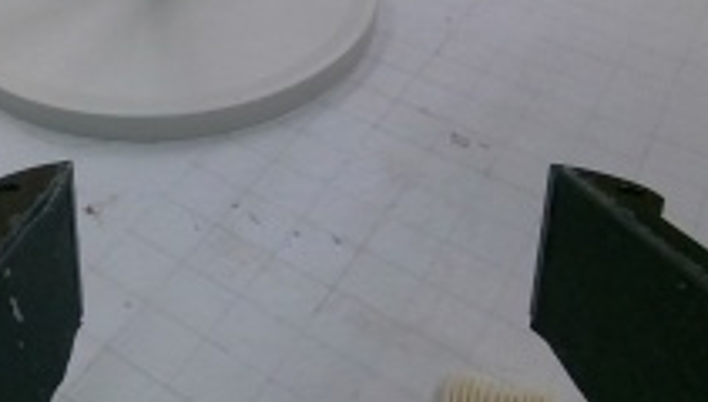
**Quick check: how far is the spot at pixel (632, 309) from the spot at pixel (364, 373)? [millimeters] Leave out the unit.**
142

**Quick one: the spot at pixel (310, 38) nearer the lens than the spot at pixel (132, 246)? Return a boolean.**
false

**Range to the spot at pixel (558, 252)? [millimeters] Leave out the unit.**
114

**I'd like the distance from the camera to the spot at pixel (296, 58). [millimeters] Leave out the unit.**
306

**How far back from the lens is the spot at pixel (364, 373)? [millimeters] Leave out the unit.**
224

**Please compute the straight-line distance between the spot at pixel (132, 246) and the spot at pixel (216, 376). [millimeters] Leave out the unit.**
58

**Is the spot at pixel (632, 309) more than 40 millimetres from where the picture was taken? Return a boolean.**
true

**Report the depth value at the spot at pixel (216, 376). [millimeters] Leave out the unit.**
216

